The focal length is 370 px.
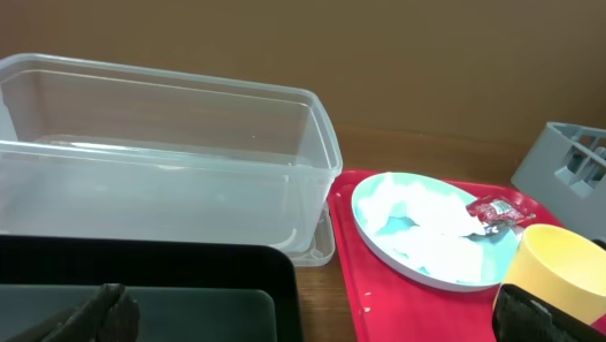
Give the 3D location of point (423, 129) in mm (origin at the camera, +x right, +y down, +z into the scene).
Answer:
(221, -76, 674)

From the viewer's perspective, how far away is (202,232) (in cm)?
32.2

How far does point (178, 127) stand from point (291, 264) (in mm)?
243

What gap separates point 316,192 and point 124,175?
14.5 centimetres

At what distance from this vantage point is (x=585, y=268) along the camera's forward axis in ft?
0.968

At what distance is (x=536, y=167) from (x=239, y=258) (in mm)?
452

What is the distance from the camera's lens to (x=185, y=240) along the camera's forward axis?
12.92 inches

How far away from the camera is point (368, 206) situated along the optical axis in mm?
414

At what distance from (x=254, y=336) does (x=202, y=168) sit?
12.8 centimetres

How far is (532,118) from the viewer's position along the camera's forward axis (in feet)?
2.262

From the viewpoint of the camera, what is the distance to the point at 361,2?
1.790ft

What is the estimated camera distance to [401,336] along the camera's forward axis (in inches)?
11.57

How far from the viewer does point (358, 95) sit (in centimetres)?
62.2

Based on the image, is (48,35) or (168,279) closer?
(168,279)

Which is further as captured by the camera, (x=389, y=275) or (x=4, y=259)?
(x=389, y=275)

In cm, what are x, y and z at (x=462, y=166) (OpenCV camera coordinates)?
(25.3, -0.7, 58.1)

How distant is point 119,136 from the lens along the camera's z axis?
1.455 ft

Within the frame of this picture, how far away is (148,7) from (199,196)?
13.93 inches

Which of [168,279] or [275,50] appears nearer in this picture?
[168,279]

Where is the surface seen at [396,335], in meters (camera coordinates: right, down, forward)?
(0.075, 0.131, 0.294)

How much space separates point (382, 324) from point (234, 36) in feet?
1.442

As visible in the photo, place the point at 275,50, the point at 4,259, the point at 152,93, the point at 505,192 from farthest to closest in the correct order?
the point at 275,50 → the point at 505,192 → the point at 152,93 → the point at 4,259

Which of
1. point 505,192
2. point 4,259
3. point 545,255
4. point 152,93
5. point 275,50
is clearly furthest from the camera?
point 275,50
